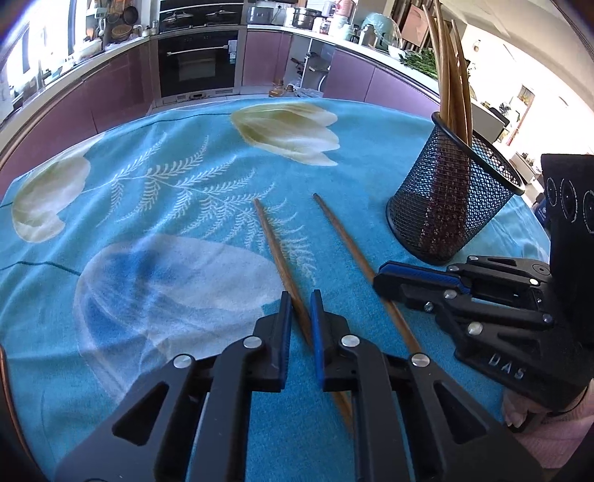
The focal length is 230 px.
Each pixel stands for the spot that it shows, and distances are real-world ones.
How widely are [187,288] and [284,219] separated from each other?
0.272ft

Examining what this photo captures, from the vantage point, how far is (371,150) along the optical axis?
0.247 metres

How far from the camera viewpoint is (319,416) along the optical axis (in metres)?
0.093

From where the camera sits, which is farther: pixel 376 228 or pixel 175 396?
pixel 376 228

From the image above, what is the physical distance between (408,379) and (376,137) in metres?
0.284

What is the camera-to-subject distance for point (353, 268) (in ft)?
0.498

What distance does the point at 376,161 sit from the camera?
0.774ft

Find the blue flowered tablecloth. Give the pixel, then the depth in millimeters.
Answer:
(156,207), 148 millimeters

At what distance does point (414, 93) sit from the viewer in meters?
0.648

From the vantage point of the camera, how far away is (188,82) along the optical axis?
1632mm

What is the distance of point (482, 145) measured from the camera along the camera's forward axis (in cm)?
13.9

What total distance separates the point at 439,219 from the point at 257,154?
0.168 m

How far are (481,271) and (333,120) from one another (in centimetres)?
24.2

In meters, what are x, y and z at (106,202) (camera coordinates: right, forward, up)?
(-0.160, 0.138, 0.031)

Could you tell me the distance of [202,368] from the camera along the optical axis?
0.067m

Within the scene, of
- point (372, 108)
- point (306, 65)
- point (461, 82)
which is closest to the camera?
point (461, 82)

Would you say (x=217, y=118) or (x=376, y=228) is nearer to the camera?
(x=376, y=228)

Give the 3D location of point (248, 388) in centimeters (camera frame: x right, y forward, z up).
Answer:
(-1.7, 6.2, -4.9)
